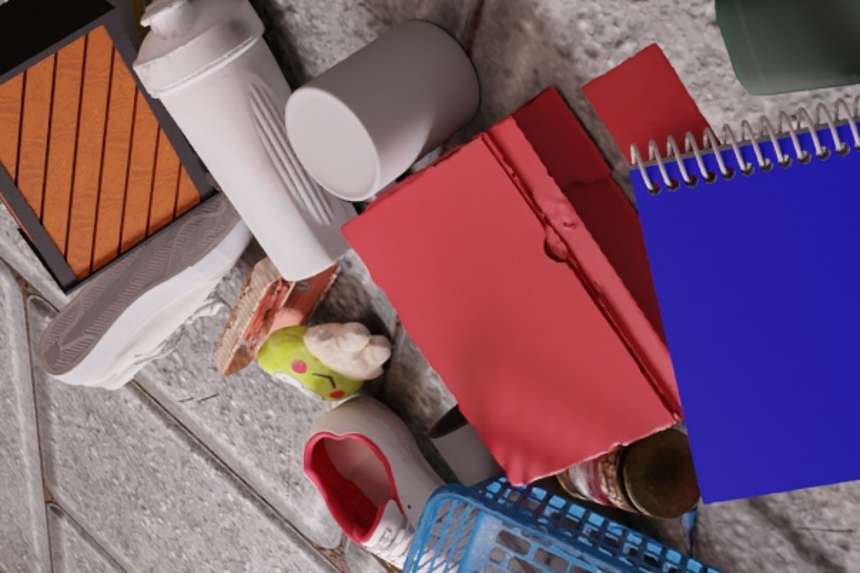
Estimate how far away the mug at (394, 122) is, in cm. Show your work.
Edges: (303, 165), (467, 55)
True span ≈ 12.6 cm
Span in the image = √((467 - 303)² + (165 - 55)²) = 197 px
Focal length ≈ 1310 px
Depth = focal length × true span / span in the image = 1310 × 12.6 / 197 = 83.8 cm
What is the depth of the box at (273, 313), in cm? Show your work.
Edges: (220, 372), (337, 265)
True span ≈ 13.1 cm
Span in the image = √((337 - 220)² + (372 - 265)²) = 159 px
Depth = focal length × true span / span in the image = 1310 × 13.1 / 159 = 107.9 cm
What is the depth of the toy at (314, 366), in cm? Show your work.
Edges: (254, 360), (388, 360)
True span ≈ 10.9 cm
Span in the image = 388 - 254 = 134 px
Depth = focal length × true span / span in the image = 1310 × 10.9 / 134 = 106.6 cm
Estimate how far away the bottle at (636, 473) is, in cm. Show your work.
Edges: (564, 490), (689, 442)
True span ≈ 8.7 cm
Span in the image = √((689 - 564)² + (490 - 442)²) = 134 px
Depth = focal length × true span / span in the image = 1310 × 8.7 / 134 = 85.1 cm
